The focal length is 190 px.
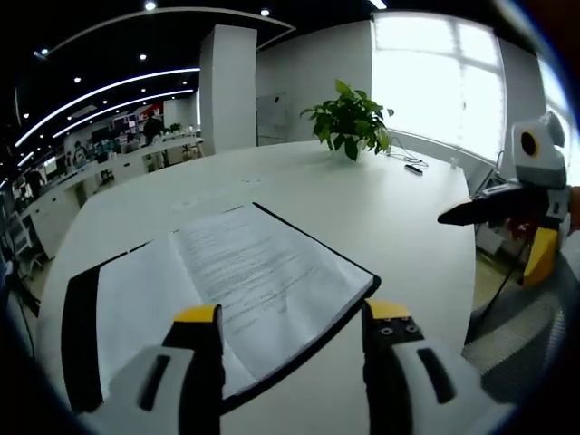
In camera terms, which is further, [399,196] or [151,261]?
[399,196]

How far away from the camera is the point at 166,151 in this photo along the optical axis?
367.7 centimetres

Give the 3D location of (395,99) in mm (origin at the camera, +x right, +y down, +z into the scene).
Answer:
(1254, -1435, 1730)

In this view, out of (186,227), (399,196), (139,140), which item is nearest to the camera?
(186,227)

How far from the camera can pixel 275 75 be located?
2835mm

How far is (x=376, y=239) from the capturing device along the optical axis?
314 mm

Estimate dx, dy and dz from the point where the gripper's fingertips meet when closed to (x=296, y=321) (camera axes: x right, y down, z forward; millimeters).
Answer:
(1, 47, 59)

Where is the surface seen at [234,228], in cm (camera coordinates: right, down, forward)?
(-10.1, 1.9, 32.4)

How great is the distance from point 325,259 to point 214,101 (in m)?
2.78

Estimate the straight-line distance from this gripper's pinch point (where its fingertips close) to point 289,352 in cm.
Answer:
7.2

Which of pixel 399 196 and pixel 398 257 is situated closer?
pixel 398 257

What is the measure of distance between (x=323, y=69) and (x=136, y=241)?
10.059 ft

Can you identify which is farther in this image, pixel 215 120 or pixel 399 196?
pixel 215 120

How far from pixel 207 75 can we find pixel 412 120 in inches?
113.05

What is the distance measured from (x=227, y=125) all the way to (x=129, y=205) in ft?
8.02

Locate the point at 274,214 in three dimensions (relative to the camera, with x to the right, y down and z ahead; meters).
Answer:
(-0.036, -0.007, 0.388)

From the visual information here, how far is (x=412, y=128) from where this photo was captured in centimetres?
173.5

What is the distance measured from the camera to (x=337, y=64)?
2024mm

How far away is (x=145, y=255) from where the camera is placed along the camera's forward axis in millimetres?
252

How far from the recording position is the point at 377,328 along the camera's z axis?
2.74 inches

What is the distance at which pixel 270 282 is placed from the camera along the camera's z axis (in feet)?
0.73

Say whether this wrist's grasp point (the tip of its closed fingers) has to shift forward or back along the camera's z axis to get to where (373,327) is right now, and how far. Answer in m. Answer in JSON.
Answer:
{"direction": "back", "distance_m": 0.045}

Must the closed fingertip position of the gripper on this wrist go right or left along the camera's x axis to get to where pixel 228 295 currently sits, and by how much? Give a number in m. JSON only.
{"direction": "left", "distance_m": 0.077}

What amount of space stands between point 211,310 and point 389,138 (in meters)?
0.94

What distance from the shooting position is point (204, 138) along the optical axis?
2.62 meters

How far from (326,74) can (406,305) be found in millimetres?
3024

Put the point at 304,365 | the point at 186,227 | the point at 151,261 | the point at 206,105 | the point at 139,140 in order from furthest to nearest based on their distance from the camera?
the point at 139,140, the point at 206,105, the point at 186,227, the point at 151,261, the point at 304,365
